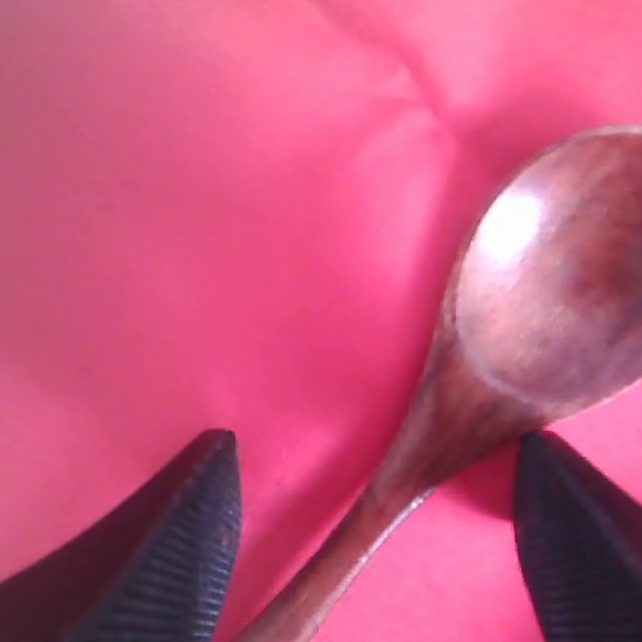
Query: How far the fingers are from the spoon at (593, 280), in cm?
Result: 5.2 cm
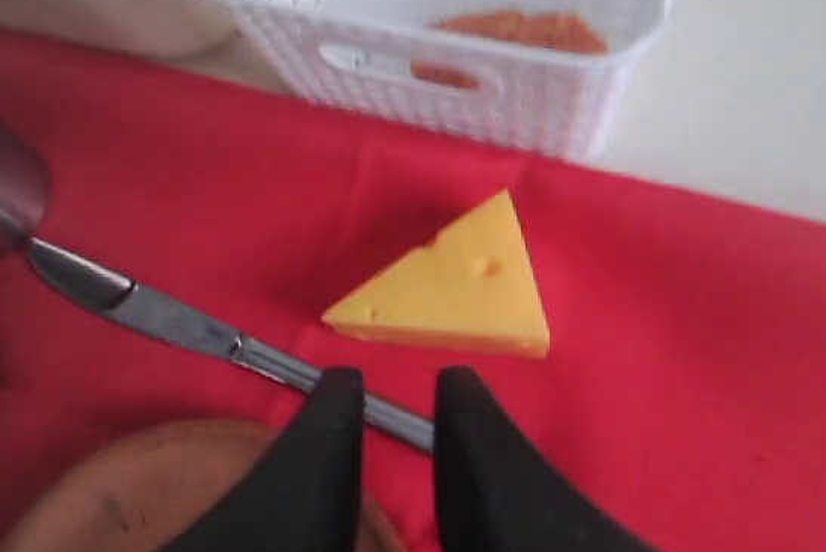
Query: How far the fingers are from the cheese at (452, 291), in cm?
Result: 10.9 cm
